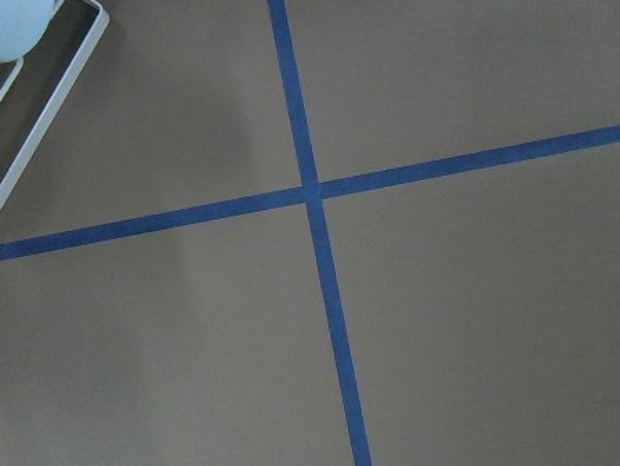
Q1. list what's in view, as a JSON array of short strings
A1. ["grey-brown flat surface", "blue lines", "pale rounded object", "white-edged frame with dark interior"]

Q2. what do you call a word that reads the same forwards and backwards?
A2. It's called a palindrome.

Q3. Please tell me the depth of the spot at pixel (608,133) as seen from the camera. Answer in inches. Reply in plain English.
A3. I'd estimate 15.3 in.

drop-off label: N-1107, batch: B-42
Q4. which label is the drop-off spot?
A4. N-1107

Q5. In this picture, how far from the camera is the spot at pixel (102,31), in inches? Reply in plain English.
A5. Depth: 15.2 in.

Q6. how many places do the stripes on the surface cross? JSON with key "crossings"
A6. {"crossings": 1}

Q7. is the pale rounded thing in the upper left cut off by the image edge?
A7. Yes, it's cut off.

